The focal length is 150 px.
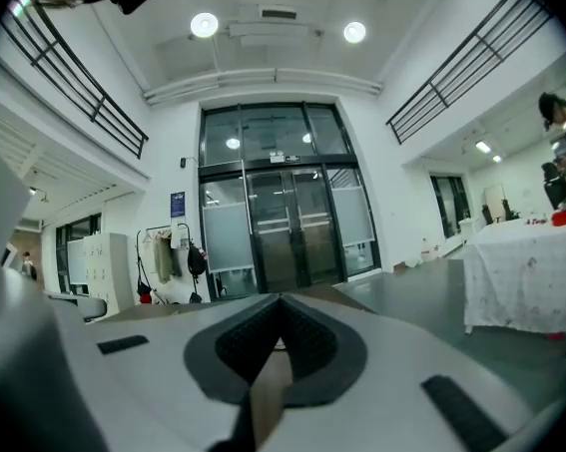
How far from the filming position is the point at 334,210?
114.33 inches

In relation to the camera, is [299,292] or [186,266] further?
[186,266]

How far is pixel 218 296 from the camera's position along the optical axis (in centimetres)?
258.2

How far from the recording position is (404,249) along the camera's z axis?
270.8 cm

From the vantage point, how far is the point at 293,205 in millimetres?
2877

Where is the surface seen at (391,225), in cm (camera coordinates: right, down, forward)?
(224.7, -0.9, 273.9)

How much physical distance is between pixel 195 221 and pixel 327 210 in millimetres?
2510

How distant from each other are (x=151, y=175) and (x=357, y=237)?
173.41 inches

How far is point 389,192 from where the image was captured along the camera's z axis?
2.828 meters

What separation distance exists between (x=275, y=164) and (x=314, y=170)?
2.782 feet

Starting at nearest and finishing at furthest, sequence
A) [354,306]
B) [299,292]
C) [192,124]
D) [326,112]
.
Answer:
[354,306] < [299,292] < [192,124] < [326,112]

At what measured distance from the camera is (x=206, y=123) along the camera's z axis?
295.2 centimetres

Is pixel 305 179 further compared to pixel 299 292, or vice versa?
pixel 305 179

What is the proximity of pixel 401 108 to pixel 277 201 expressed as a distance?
12.431 ft

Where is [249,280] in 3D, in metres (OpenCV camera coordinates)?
(-0.629, 1.027, 2.687)

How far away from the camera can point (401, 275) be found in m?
2.341

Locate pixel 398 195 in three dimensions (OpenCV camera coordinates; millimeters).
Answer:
(2575, -672, 2849)

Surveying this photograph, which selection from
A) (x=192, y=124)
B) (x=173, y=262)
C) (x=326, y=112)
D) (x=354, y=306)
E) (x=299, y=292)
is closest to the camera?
(x=354, y=306)

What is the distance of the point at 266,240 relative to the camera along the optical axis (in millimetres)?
2745

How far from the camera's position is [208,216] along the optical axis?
269.3 centimetres

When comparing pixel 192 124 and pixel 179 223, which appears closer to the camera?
pixel 179 223

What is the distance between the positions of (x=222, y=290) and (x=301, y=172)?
2.827 metres

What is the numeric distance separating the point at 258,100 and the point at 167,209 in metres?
3.247
